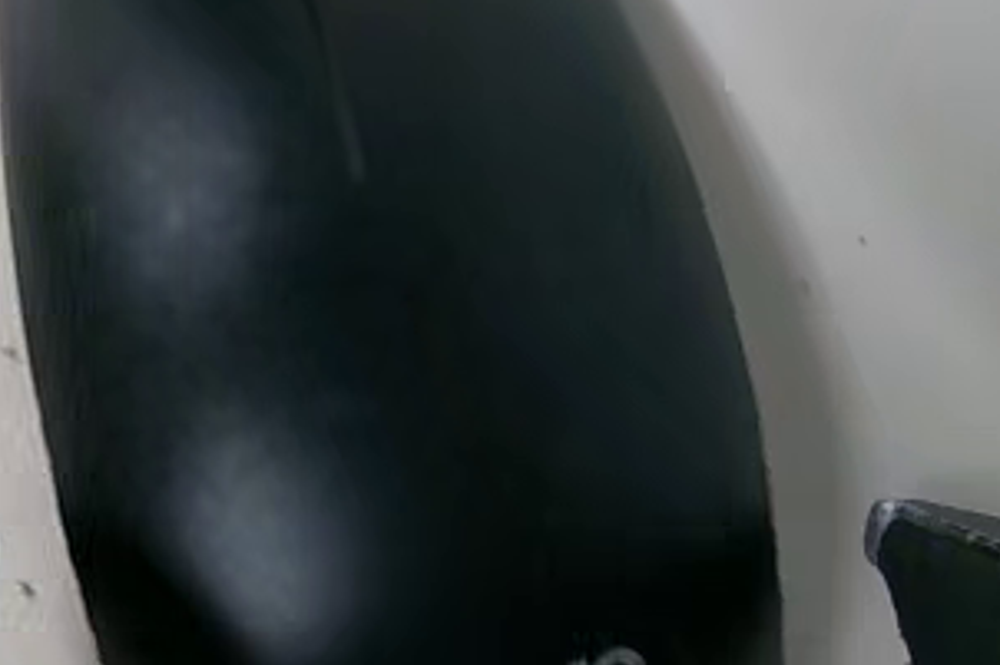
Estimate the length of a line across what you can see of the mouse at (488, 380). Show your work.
Real span ≈ 5.6 cm
Edge pixels: (56, 488), (734, 319)
Span in the image = √((734 - 56)² + (488 - 319)²) = 699 px
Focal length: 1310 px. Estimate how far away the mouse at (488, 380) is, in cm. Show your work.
Depth = focal length × real span / span in the image = 1310 × 5.6 / 699 = 10.5 cm
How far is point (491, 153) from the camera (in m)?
0.102
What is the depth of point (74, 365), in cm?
10.6
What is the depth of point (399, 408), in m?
0.095
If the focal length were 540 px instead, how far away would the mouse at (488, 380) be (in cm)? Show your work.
Depth = focal length × real span / span in the image = 540 × 5.6 / 699 = 4.3 cm
